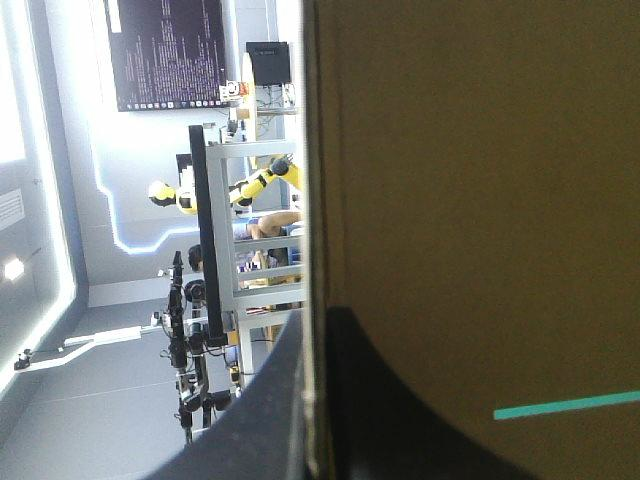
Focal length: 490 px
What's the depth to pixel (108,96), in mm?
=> 4572 mm
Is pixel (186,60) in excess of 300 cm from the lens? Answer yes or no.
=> yes
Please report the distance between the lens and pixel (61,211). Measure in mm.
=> 4572 mm
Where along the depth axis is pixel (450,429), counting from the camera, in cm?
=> 6.9 cm
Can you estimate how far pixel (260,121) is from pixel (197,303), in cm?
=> 191.3 cm
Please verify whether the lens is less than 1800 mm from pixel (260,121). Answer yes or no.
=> no
